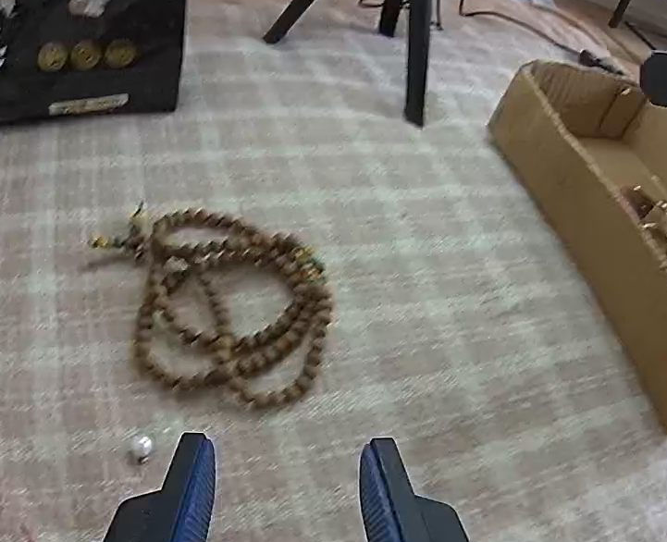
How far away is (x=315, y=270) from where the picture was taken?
271 millimetres

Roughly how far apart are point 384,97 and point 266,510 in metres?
0.303

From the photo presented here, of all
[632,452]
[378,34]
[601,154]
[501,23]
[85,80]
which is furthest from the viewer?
[501,23]

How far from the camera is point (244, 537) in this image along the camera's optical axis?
0.635 feet

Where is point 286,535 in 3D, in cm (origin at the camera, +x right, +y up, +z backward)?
(-1.6, -9.9, -19.8)

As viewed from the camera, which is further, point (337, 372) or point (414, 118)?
point (414, 118)

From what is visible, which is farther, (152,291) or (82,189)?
(82,189)

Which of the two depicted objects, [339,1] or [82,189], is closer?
[82,189]

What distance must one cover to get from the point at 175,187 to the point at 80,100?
8.4 cm

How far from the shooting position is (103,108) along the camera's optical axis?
312mm

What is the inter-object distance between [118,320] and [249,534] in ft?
0.355

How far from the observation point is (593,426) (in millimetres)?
264

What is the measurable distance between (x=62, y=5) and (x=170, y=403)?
0.221 m

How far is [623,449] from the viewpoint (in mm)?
260

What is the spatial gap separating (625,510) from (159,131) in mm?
330

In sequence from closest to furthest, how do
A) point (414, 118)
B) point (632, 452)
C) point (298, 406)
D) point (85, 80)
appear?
point (298, 406), point (632, 452), point (85, 80), point (414, 118)

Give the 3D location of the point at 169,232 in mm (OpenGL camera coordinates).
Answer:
(-81, 20, -274)

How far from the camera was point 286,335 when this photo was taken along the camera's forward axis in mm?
248

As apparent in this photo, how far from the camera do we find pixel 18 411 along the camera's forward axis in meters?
0.198

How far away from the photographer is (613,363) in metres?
0.295

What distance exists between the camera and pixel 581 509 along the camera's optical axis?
0.767ft

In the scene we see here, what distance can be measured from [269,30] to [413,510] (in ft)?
1.372

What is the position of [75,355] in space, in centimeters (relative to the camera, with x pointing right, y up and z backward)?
(-10.8, -3.5, -22.1)
